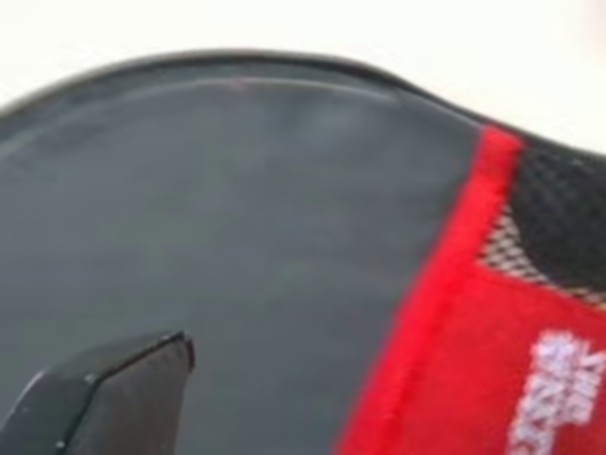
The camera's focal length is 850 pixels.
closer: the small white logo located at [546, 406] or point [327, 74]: The small white logo located at [546, 406]
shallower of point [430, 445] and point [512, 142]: Point [430, 445]
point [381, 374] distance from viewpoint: 18.1 centimeters
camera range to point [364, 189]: 22.9 centimeters
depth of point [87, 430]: 7.3 centimeters
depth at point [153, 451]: 8.9 centimeters
